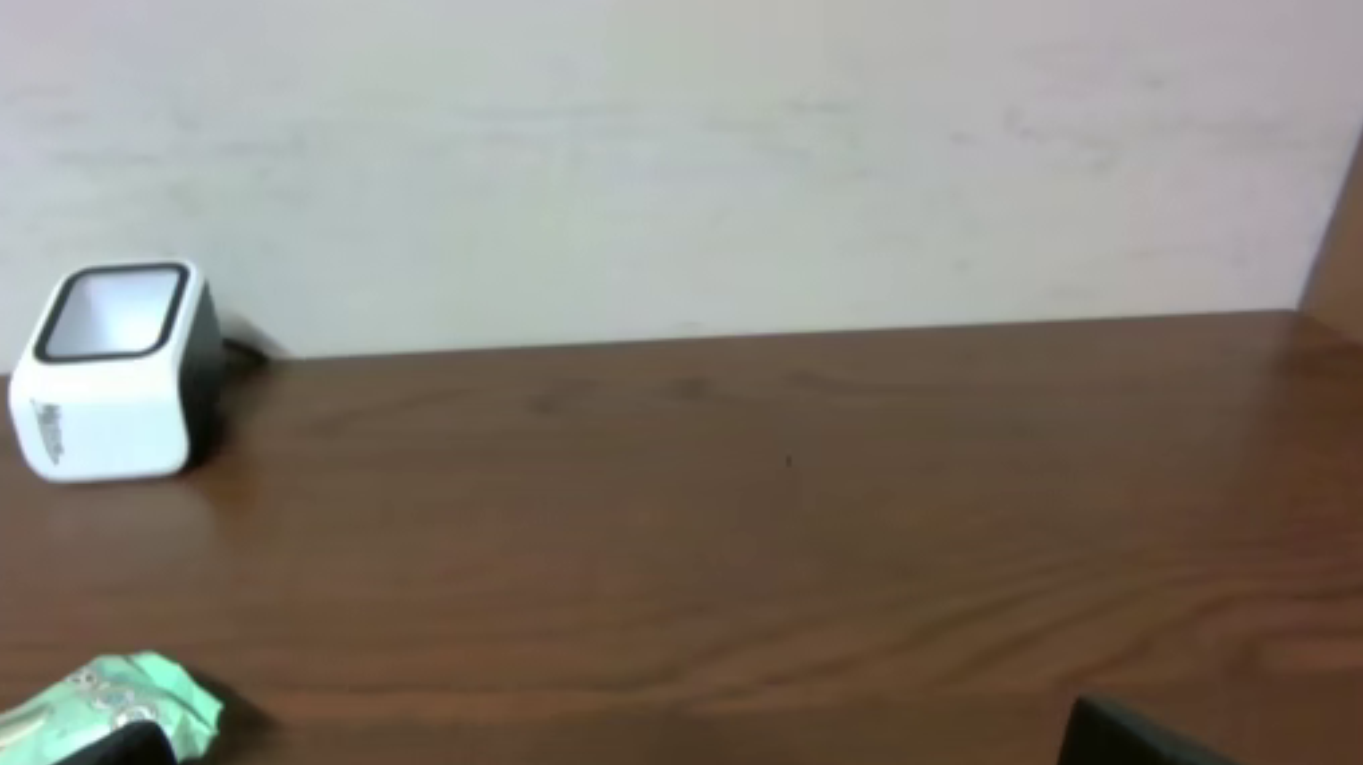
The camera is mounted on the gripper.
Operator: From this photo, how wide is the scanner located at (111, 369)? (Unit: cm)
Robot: Roughly 10.8cm
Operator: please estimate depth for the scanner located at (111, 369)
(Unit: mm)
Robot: Roughly 437mm
